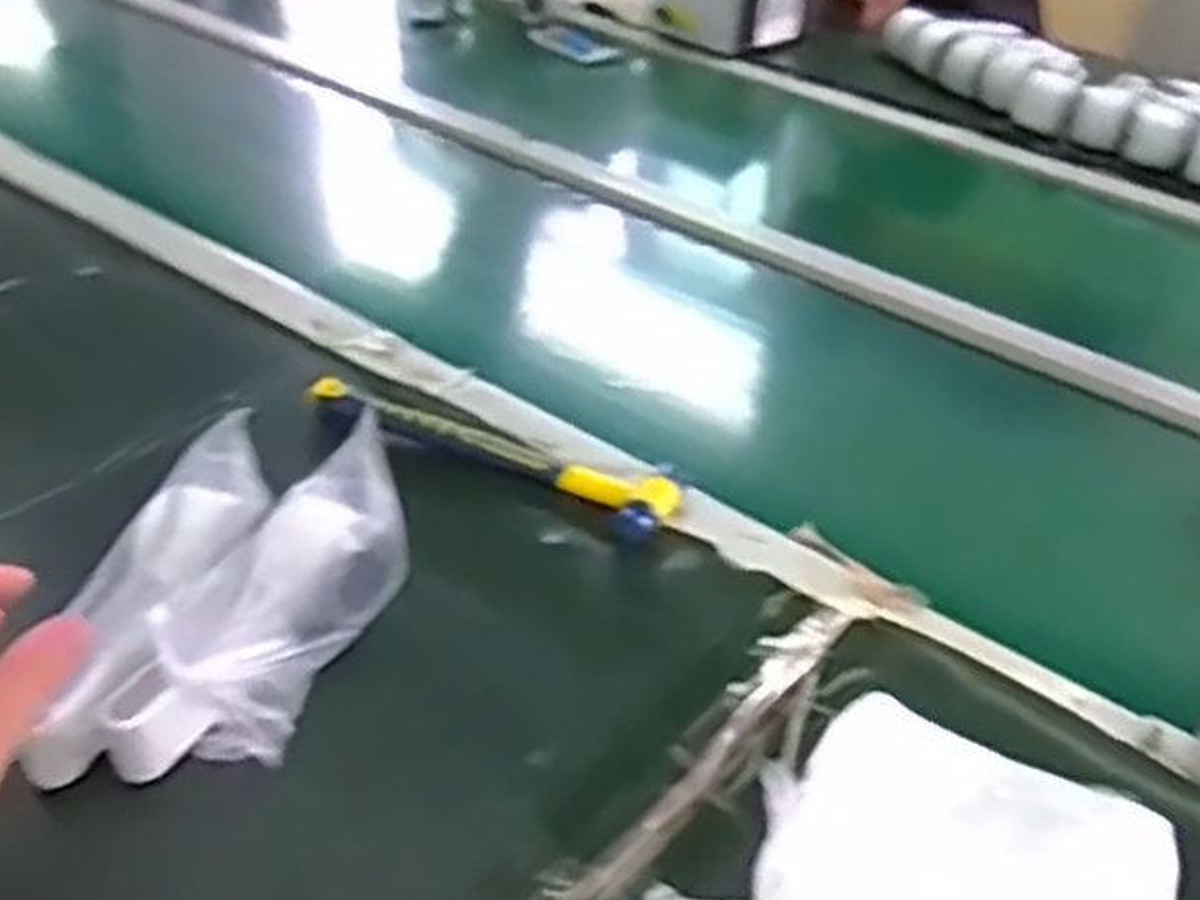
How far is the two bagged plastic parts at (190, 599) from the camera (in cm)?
58.1
